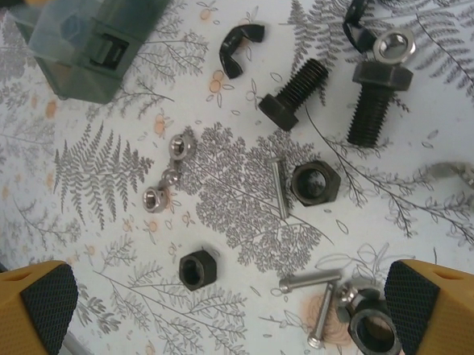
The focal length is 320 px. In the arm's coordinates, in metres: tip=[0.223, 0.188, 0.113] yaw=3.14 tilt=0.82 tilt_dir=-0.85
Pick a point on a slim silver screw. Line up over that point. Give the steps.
Slim silver screw: pixel (274, 163)
Going straight down, the gripper lands at: (336, 240)
Offset right in the picture ≈ -0.031 m
Offset up in the picture ≈ 0.043 m
Picture right, in the arm's axes = (cos(yaw), sin(yaw)) = (cos(3.14), sin(3.14)) = (-1.000, 0.002)
Picture up, in the arm's axes = (-sin(yaw), cos(yaw)) = (-0.002, -1.000)
Move = offset right × picture right + offset up × picture up = -0.031 × (-1.000, 0.002) + 0.043 × (-0.002, -1.000) = (0.031, -0.043) m
New position = tip + move = (0.223, 0.188) + (0.031, -0.043) = (0.254, 0.145) m
Distance to move = √(0.031² + (-0.043)²) = 0.053 m
Lined up to begin with (within 0.02 m)? 0.053 ≥ 0.02, so no
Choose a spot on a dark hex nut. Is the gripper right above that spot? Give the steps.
Dark hex nut: pixel (197, 266)
Going straight down, the gripper lands at: (336, 240)
Offset right in the picture ≈ -0.097 m
Offset up in the picture ≈ -0.024 m
Picture right, in the arm's axes = (cos(yaw), sin(yaw)) = (cos(3.14), sin(3.14)) = (-1.000, 0.002)
Picture up, in the arm's axes = (-sin(yaw), cos(yaw)) = (-0.002, -1.000)
Move = offset right × picture right + offset up × picture up = -0.097 × (-1.000, 0.002) + (-0.024) × (-0.002, -1.000) = (0.097, 0.024) m
New position = tip + move = (0.223, 0.188) + (0.097, 0.024) = (0.320, 0.212) m
Distance to move = √(0.097² + 0.024²) = 0.100 m
Lined up (within 0.02 m)? 0.100 ≥ 0.02, so no
